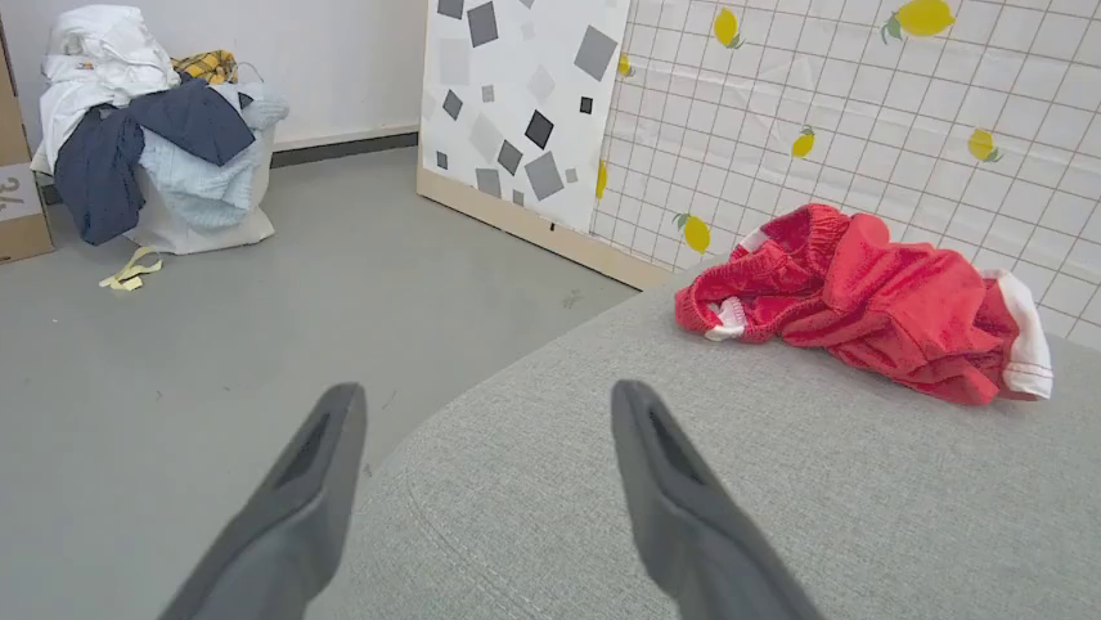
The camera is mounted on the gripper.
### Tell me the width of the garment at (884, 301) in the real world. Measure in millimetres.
around 82 mm

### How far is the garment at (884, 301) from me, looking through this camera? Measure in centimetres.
around 35.8 cm

